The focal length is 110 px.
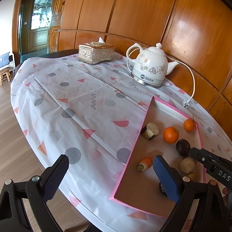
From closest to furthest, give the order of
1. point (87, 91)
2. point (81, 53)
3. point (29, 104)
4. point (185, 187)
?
point (185, 187), point (29, 104), point (87, 91), point (81, 53)

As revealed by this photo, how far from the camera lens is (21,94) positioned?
0.248m

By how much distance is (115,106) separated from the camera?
29.0 cm

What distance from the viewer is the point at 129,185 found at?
0.151m

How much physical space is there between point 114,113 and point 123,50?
0.535 metres

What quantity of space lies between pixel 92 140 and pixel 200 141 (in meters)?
0.290

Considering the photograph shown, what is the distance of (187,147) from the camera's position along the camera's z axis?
0.212 m

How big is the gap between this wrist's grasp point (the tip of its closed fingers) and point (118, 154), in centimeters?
6.9

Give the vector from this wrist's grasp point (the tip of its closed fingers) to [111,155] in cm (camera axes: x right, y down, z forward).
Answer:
(-0.2, 2.5, 5.9)

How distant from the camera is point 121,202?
0.106 metres

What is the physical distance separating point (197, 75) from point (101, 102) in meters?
0.488

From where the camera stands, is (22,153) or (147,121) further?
(22,153)

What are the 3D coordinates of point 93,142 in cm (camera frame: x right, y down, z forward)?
(-4.1, 4.9, 19.6)

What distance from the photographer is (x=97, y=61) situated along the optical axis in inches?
19.88

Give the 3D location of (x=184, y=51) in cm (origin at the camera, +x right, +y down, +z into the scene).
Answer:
(33.8, -32.4, 39.0)

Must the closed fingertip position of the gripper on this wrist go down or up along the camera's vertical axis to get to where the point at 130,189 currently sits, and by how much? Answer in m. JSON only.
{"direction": "down", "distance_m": 0.073}

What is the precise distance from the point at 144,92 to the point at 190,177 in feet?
1.012

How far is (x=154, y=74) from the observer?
408 millimetres

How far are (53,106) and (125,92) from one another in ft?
0.743

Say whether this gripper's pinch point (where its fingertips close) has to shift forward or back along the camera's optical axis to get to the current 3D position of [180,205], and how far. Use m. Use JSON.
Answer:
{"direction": "back", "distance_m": 0.087}

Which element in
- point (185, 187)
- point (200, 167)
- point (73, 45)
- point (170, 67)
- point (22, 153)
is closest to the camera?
point (185, 187)

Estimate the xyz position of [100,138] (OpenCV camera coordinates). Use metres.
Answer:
(-0.029, 0.044, 0.206)

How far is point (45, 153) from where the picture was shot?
0.574ft

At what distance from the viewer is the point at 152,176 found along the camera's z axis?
6.73 inches

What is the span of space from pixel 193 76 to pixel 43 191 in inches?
21.31

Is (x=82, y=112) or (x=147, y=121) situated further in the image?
(x=147, y=121)
